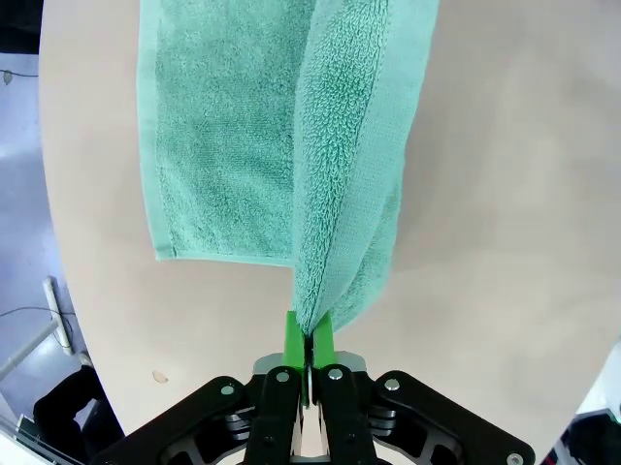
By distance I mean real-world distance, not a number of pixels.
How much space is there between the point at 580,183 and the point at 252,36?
0.885 ft

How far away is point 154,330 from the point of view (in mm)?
318

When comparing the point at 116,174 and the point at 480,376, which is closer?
the point at 116,174

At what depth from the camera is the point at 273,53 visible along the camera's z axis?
21.4 cm

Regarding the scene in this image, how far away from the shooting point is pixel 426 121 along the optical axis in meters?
0.220

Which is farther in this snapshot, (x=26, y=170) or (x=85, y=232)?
(x=26, y=170)

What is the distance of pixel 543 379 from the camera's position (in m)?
0.288

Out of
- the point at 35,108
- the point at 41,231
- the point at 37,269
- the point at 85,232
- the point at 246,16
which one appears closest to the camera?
the point at 246,16

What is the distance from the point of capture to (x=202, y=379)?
334 millimetres

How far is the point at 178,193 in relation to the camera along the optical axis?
260 mm

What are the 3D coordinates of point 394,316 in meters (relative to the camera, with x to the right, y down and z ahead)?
(0.070, 0.063, 0.278)

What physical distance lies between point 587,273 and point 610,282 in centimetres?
3.8

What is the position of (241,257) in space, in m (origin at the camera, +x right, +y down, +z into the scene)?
(-0.054, 0.014, 0.274)

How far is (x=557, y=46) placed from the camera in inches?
7.20

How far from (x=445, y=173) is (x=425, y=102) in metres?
0.052

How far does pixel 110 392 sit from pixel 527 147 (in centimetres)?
51.8

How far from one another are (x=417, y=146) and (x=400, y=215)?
2.00 inches

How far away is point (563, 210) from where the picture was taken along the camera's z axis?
0.744ft

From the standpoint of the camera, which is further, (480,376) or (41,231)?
(41,231)

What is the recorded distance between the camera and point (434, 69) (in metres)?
0.206

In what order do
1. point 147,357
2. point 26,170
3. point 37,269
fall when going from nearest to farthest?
point 147,357 < point 26,170 < point 37,269

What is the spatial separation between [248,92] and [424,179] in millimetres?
136

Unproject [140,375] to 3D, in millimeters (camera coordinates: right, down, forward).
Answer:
(-192, 155, 348)
